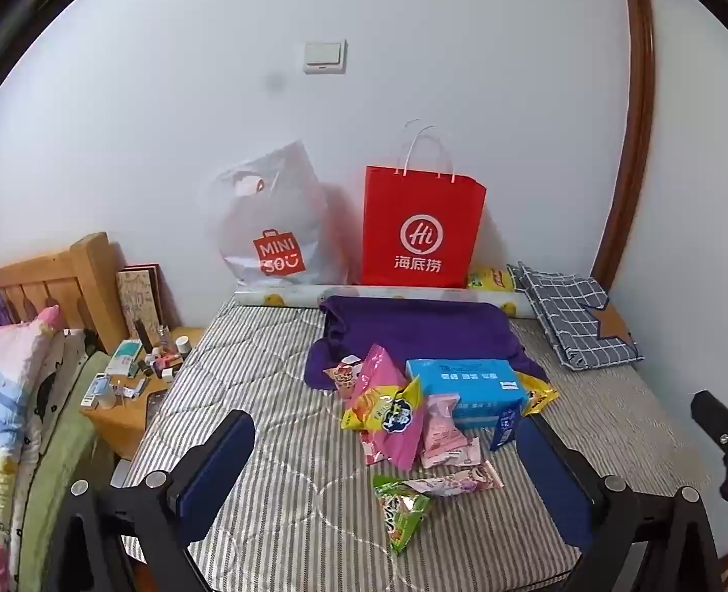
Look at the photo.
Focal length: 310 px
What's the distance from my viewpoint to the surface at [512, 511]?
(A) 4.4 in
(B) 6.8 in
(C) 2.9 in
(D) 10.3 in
D
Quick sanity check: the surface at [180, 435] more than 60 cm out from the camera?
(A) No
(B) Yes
A
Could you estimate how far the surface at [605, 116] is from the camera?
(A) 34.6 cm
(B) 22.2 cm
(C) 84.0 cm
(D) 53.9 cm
D
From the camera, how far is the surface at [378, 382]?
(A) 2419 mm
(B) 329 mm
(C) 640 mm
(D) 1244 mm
B
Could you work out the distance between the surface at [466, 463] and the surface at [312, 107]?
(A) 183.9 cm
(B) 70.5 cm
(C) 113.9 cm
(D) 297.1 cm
B
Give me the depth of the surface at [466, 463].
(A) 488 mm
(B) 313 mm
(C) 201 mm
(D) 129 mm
B
